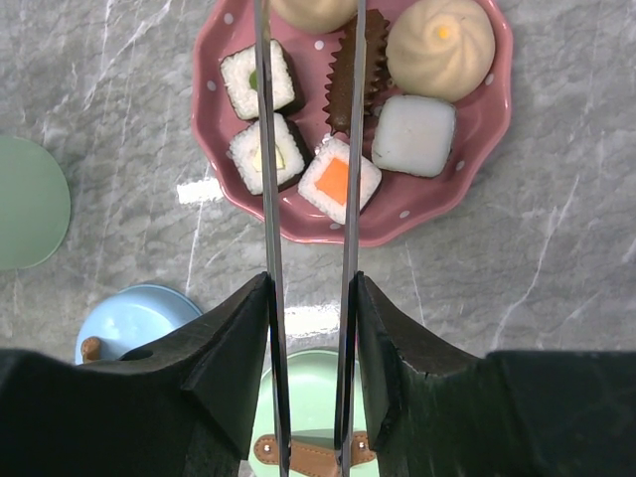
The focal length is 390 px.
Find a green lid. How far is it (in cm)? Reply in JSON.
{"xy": [34, 188], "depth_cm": 27.6}
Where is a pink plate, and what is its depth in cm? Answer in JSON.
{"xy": [407, 201], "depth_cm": 24.2}
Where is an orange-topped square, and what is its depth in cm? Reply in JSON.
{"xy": [332, 183], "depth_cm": 23.0}
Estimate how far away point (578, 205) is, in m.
0.233
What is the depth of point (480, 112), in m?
0.229
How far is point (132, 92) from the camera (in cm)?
28.8
